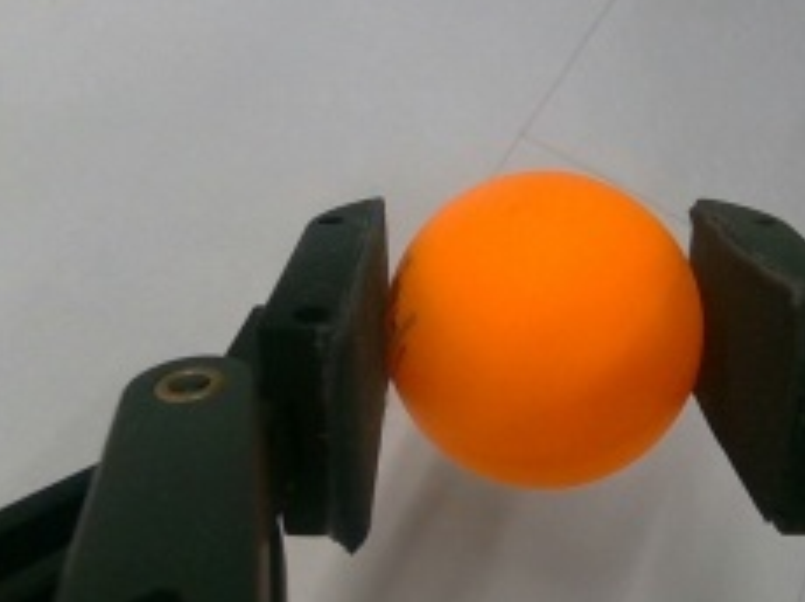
the orange ball seen at (x=544, y=320) width estimate ... 33 millimetres.
depth to the orange ball seen at (x=544, y=320) ... 73 millimetres.
